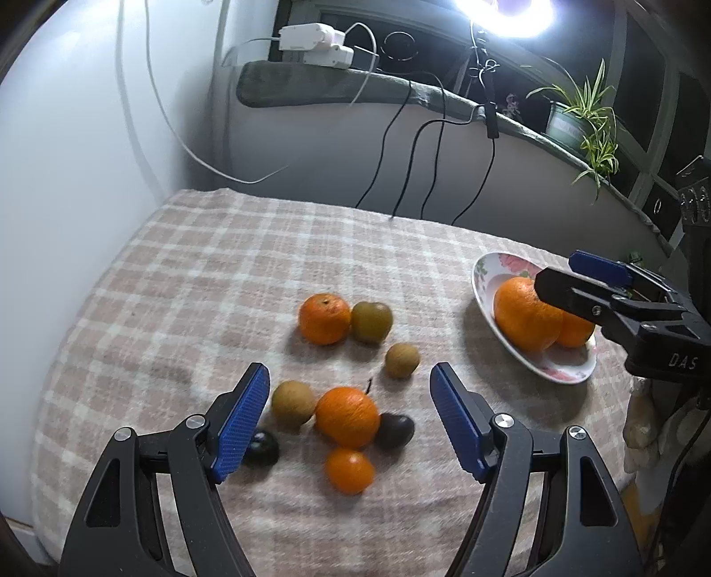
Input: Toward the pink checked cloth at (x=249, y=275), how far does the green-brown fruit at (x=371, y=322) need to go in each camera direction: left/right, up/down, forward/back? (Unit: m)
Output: 0.108 meters to the left, 0.037 meters up, 0.039 meters forward
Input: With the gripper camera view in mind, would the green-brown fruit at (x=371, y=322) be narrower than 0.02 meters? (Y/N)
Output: N
